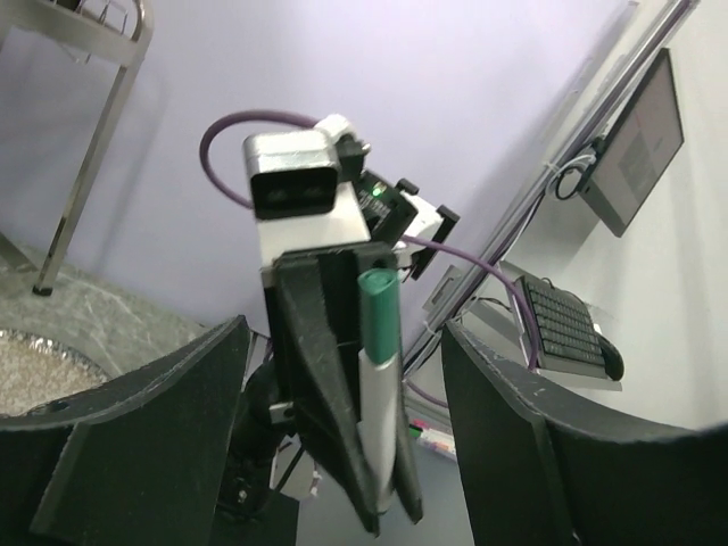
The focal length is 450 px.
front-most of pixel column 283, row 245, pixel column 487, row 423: pixel column 487, row 423
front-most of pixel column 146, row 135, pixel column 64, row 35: pixel column 64, row 35
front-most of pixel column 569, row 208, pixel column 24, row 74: pixel column 24, row 74
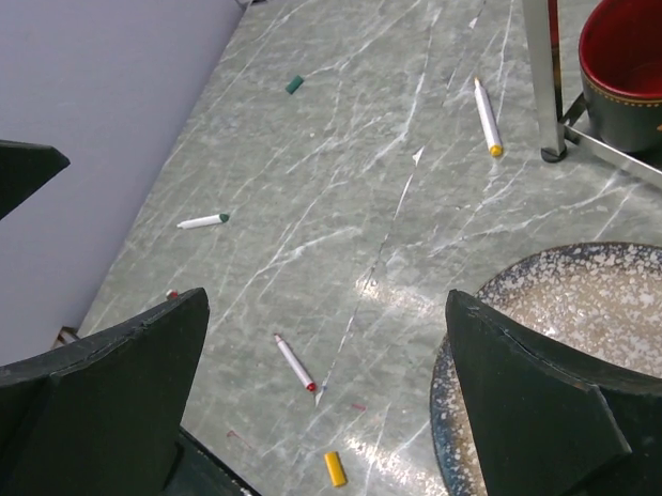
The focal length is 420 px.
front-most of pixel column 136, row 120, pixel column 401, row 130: pixel column 401, row 130
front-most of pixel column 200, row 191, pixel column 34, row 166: pixel column 34, row 166
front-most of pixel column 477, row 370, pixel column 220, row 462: pixel column 477, row 370
